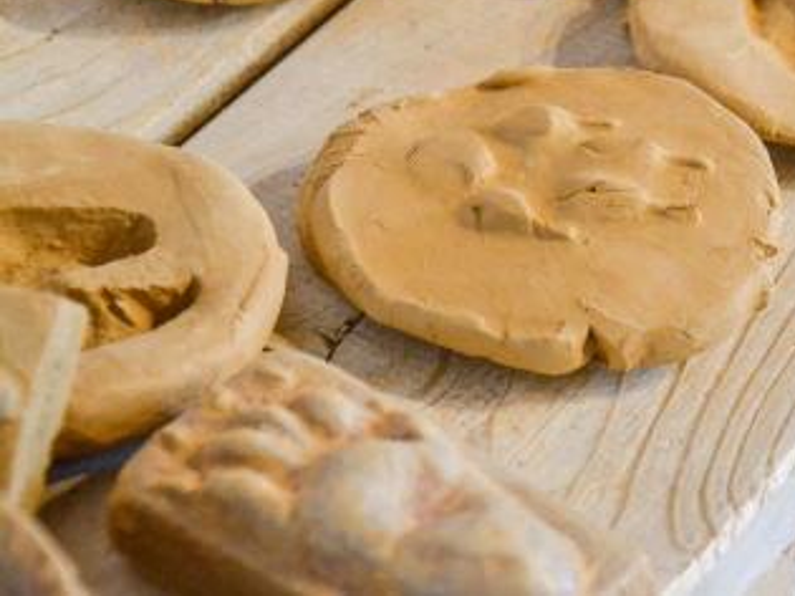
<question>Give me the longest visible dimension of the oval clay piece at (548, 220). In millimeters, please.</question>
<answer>around 105mm</answer>
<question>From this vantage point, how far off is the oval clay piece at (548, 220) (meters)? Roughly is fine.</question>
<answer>around 0.78m</answer>
